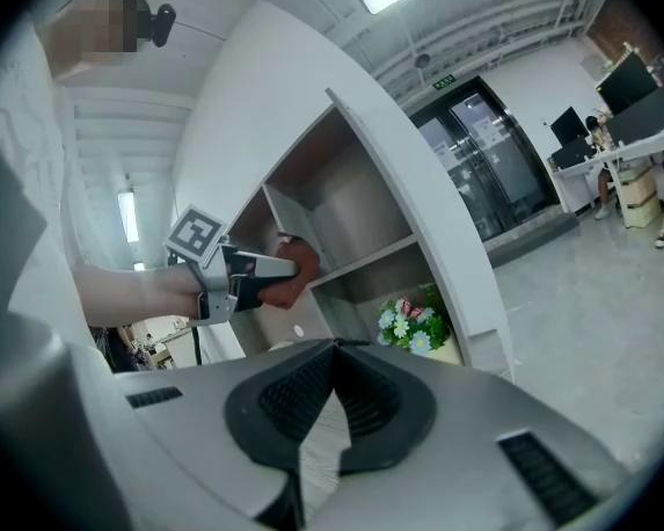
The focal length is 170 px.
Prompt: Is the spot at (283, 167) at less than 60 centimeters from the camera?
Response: Yes.

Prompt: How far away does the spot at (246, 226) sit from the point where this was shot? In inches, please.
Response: 23 inches.

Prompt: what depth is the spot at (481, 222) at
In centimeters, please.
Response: 174 centimeters.

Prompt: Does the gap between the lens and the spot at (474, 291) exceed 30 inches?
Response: No.

